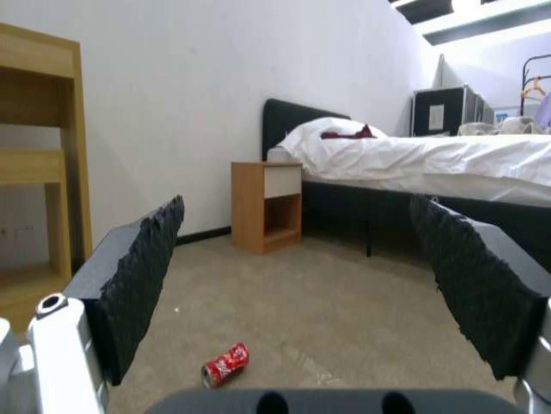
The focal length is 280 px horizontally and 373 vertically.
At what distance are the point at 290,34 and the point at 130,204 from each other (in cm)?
181.7

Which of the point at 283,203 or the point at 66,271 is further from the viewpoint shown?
the point at 283,203

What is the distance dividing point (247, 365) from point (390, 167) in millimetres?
1260

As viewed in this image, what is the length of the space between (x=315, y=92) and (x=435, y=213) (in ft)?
9.923

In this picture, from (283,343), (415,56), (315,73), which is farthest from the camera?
(415,56)

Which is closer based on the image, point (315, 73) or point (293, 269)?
point (293, 269)

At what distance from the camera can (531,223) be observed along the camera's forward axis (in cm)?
125.2

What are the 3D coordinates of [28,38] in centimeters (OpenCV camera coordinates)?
(-88.5, -46.5, 101.2)

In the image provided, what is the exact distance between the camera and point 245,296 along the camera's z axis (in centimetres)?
130.0

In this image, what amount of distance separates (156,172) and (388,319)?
4.993ft

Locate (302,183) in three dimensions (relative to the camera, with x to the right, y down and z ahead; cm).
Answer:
(20.9, -15.0, 216.4)

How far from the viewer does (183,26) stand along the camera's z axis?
6.208ft

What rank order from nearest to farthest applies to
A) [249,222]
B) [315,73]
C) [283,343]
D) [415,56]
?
[283,343], [249,222], [315,73], [415,56]

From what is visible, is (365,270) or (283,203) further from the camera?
(283,203)

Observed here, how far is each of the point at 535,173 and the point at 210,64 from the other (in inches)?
76.51

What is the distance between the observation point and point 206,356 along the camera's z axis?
0.908 metres

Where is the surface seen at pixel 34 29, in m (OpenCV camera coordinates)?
(-1.174, -0.663, 1.371)

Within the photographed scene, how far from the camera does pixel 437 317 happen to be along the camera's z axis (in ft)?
3.778

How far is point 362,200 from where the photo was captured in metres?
1.837

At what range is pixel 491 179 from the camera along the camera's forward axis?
1342 mm

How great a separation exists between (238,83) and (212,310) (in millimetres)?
1526

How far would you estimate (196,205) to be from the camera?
2.072 m

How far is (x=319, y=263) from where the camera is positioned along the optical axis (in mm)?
1704
